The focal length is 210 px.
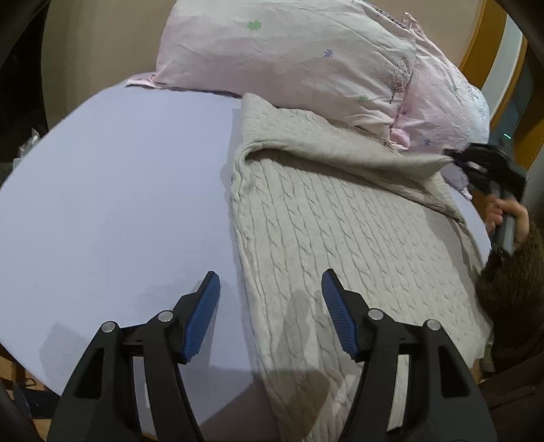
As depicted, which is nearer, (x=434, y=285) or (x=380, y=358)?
(x=380, y=358)

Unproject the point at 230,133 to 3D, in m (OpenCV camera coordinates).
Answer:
(-0.045, -0.110, 0.226)

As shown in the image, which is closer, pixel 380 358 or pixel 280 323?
pixel 380 358

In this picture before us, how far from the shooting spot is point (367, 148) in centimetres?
32.8

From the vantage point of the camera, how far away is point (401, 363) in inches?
4.30

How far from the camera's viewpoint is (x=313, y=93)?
11.86 inches

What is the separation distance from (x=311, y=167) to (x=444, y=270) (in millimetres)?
214

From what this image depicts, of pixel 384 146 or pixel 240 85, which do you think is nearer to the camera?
pixel 240 85

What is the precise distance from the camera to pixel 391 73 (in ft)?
0.912

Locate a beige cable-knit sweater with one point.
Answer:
[340, 231]

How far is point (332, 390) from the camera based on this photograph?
9.1 cm

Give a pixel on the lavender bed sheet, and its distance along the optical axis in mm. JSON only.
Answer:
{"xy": [119, 204], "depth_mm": 133}

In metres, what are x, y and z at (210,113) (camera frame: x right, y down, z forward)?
(-0.080, -0.155, 0.246)

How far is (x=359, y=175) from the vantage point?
0.238 meters

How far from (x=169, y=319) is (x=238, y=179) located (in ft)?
0.401

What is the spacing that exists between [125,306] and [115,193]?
9.6 cm

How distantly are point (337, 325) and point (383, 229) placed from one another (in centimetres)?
14.5

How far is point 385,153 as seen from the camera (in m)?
0.346

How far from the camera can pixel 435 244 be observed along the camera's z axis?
0.714 feet
